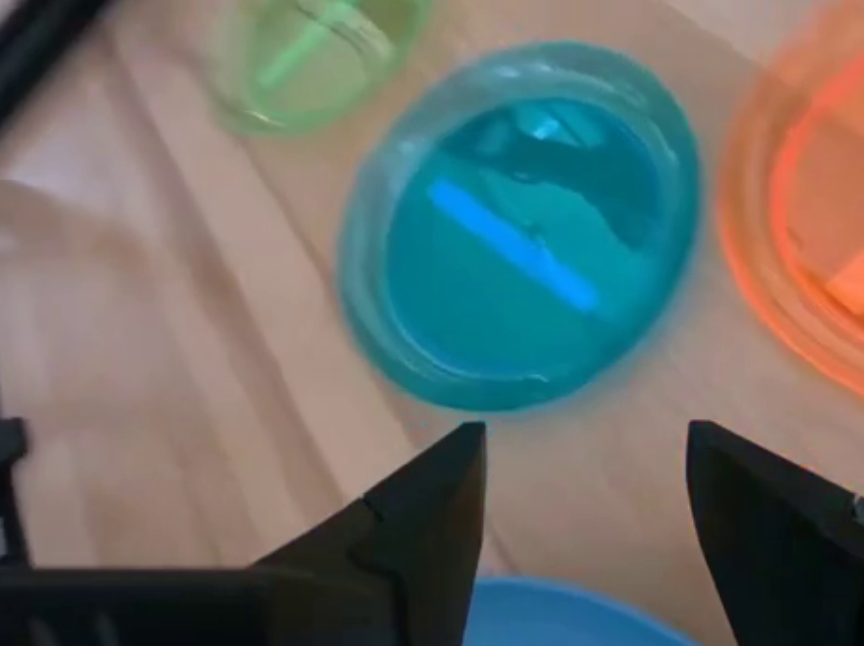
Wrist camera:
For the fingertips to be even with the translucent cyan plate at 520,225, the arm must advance 154 millimeters.
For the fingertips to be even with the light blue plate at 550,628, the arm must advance 48 millimeters.
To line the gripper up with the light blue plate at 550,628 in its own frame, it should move 3 millimeters left and 92 millimeters down.
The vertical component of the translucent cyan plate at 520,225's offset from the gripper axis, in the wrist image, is 13 millimeters up.
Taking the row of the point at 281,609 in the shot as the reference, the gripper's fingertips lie above it.
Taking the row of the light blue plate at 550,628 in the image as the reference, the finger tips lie above it.
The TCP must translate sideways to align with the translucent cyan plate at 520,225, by 13 millimeters left.
